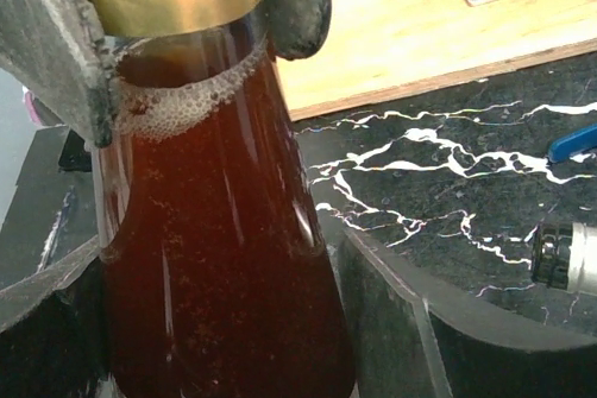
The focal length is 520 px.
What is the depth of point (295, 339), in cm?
10.4
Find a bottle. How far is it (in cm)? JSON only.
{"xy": [231, 351], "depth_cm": 10.0}
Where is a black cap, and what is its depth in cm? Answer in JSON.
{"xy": [553, 234], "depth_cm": 20.7}
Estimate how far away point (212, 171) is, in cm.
9.4
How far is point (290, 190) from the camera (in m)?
0.106
